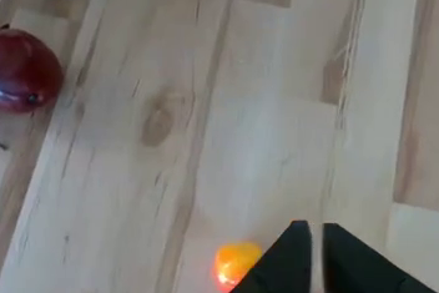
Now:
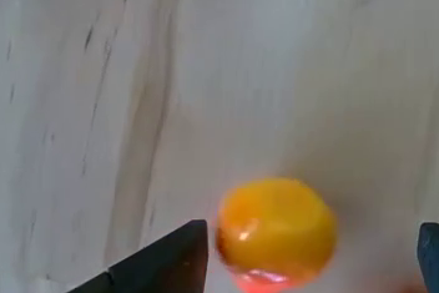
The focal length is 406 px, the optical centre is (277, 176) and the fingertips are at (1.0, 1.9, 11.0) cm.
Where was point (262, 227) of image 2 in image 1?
[235, 262]
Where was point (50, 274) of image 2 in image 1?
out of view
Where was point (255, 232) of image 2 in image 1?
[232, 264]
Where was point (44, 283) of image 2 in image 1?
out of view
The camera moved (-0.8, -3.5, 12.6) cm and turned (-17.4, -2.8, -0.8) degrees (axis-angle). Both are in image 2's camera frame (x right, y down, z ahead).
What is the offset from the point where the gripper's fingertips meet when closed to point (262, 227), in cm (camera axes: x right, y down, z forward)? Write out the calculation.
In image 1: (235, 262)
Lens distortion: small
Without the rotation = (235, 262) rotated by (17.4, 2.8, 0.8) degrees = (255, 137)
Shift in y = 137 − 227 = -90 px
Pixels from centre = 137 − 176 = -39 px
Depth = (focal length × move down − pixels from centre × move ahead) / shift = (406 × (-3.5) − (-39) × 12.6) / (-90) = (-1421 − (-491.4)) / (-90) = -929.6 / (-90) = 10.3 cm
Right of the camera = (x − centre x) × depth / focal length = (262 − 277) × 10.3 / 406 = -0.4 cm
Down from the camera = (y − centre y) × depth / focal length = (227 − 176) × 10.3 / 406 = 1.3 cm
From the fingertips = (right, down, depth) − fingertips = (-0.4, 1.3, 10.3) − (1.0, 1.9, 11.0) = (-1.4, -0.6, -0.7) cm
Between the fingers? yes
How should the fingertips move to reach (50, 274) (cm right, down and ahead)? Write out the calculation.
In image 1: out of view, so can't triangulate
Depth ≈ 12.1 cm
Right of the camera = (x − centre x) × depth / focal length = (50 − 277) × 12.1 / 406 = -6.8 cm
Down from the camera = (y − centre y) × depth / focal length = (274 − 176) × 12.1 / 406 = 2.9 cm
From the fingertips = (right, down, depth) − fingertips = (-6.8, 2.9, 12.1) − (1.0, 1.9, 11.0) = (-7.8, 1.0, 1.1) cm
Between the fingers? no
